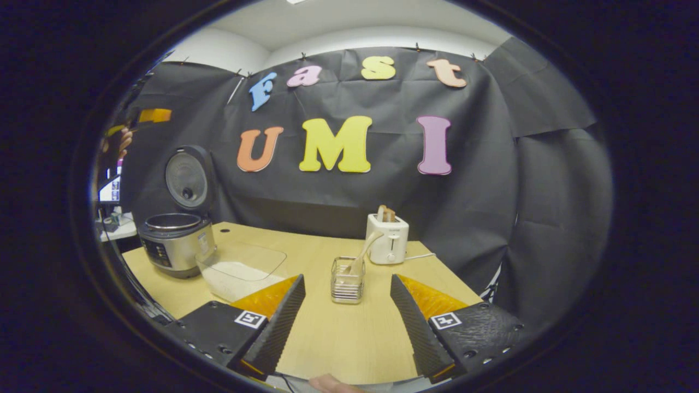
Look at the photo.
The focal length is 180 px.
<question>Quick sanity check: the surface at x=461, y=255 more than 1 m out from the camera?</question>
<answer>no</answer>
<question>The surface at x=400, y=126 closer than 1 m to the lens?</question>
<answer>yes</answer>
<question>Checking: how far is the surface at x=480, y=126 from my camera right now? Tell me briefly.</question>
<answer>The camera is 0.639 m from the surface at x=480, y=126.</answer>
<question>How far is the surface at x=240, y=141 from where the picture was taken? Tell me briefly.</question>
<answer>I'd say 0.932 m.</answer>
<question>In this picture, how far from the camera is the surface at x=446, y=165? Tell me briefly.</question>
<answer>Somewhere near 0.700 m.</answer>
